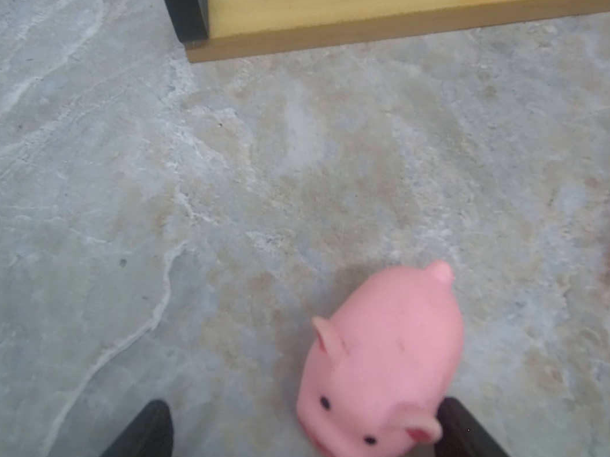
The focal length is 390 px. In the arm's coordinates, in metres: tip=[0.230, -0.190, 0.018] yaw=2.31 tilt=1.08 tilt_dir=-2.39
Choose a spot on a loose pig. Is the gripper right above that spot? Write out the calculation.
Loose pig: at (382, 368)
Where the gripper would land: (301, 420)
Gap right in the image ≈ 0.018 m
Gap up in the image ≈ 0.008 m
Image right, in the arm's axes = (cos(yaw), sin(yaw)) = (cos(2.31), sin(2.31)) = (-0.674, 0.739)
Image up, in the arm's axes = (-sin(yaw), cos(yaw)) = (-0.739, -0.674)
Move = gap right × image right + gap up × image up = 0.018 × (-0.674, 0.739) + 0.008 × (-0.739, -0.674) = (-0.018, 0.008) m
New position = tip + move = (0.230, -0.190) + (-0.018, 0.008) = (0.212, -0.182) m
Distance to move = √((-0.018)² + 0.008²) = 0.01970 m
Lined up (within 0.02 m)? 0.01970 < 0.02, so yes
